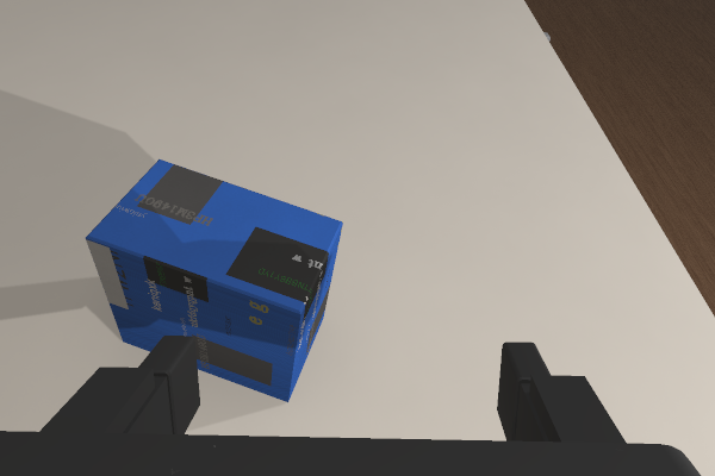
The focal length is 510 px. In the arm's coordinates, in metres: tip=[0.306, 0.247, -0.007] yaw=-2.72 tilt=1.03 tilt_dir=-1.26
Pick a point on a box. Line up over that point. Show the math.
Box: pixel (217, 274)
Spot straight below the gripper: (320, 460)
Offset right in the image ≈ -0.046 m
Offset up in the image ≈ 0.033 m
Image right, in the arm's axes = (cos(yaw), sin(yaw)) = (cos(-2.72), sin(-2.72)) = (-0.912, -0.409)
Image up, in the arm's axes = (-sin(yaw), cos(yaw)) = (0.409, -0.912)
Move = offset right × image right + offset up × image up = -0.046 × (-0.912, -0.409) + 0.033 × (0.409, -0.912) = (0.055, -0.011) m
Goal = tip + move = (0.306, 0.247) + (0.055, -0.011) = (0.361, 0.236) m
Distance to move = √(0.055² + (-0.011)²) = 0.056 m
Lined up before moving (within 0.02 m)? 0.056 ≥ 0.02, so no
